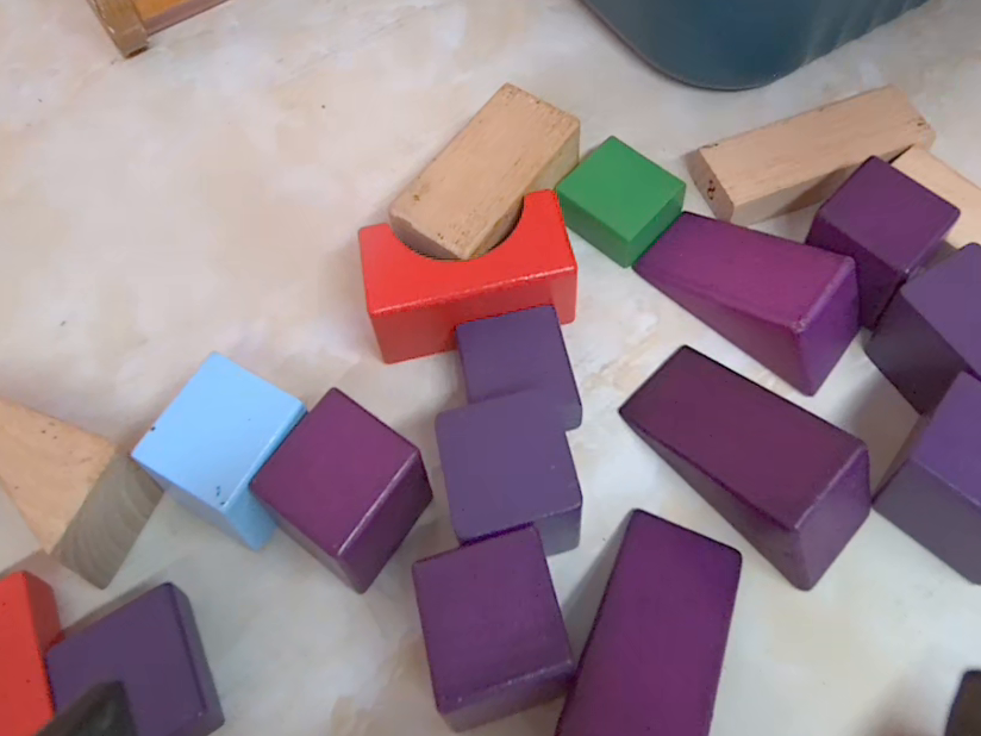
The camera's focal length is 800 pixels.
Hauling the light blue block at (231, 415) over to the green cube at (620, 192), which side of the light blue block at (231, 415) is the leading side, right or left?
Right
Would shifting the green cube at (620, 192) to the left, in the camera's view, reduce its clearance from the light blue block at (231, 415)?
Yes
